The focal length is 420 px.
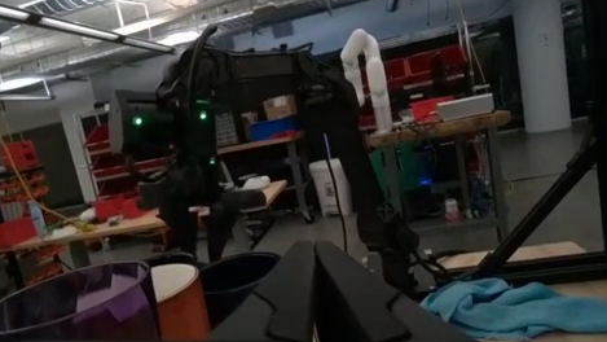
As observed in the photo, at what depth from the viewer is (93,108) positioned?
511.3 centimetres

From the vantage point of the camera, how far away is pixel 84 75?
5162mm

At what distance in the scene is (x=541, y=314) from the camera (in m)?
0.612

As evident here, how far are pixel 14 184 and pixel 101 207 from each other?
31.43 inches

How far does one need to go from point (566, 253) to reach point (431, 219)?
90.17 inches

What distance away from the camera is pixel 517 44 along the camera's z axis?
5142 mm

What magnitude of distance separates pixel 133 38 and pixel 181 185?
196.87 inches

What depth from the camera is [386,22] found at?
526.4cm

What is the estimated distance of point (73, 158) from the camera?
196.57 inches

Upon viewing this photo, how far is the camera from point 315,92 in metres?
0.685

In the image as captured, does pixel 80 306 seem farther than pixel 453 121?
No

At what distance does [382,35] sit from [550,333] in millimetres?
5091

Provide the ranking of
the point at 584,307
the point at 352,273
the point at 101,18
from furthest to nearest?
1. the point at 101,18
2. the point at 584,307
3. the point at 352,273

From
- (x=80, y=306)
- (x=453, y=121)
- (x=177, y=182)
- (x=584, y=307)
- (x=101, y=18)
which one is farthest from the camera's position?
(x=101, y=18)

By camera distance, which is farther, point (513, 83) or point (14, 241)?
point (513, 83)

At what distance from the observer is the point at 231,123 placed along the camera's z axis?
4656mm

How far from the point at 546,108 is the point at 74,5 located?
523.9 cm

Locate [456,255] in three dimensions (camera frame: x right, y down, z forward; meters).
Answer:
(0.325, 0.182, 0.902)

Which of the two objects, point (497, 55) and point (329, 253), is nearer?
point (329, 253)

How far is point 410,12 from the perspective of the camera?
17.154 feet

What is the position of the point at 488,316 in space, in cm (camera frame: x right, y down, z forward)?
(27.6, 21.8, 62.7)

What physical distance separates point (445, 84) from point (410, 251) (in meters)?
3.107

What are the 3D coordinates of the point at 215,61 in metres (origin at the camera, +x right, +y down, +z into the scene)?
(-0.112, -0.138, 0.530)
